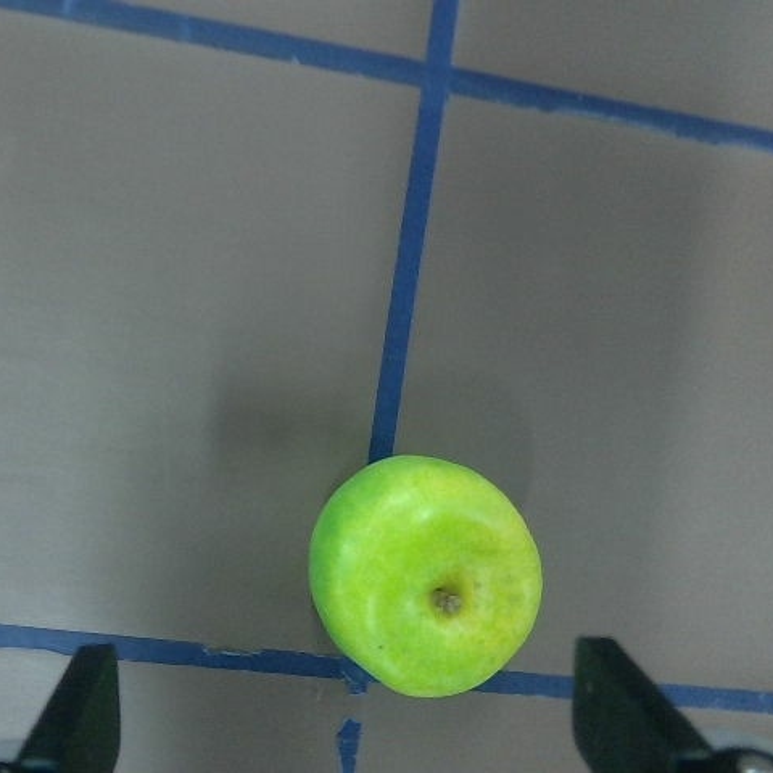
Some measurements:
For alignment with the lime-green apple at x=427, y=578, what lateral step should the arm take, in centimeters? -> Right: 3.4 cm
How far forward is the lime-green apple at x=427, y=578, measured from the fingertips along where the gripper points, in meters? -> About 0.080 m
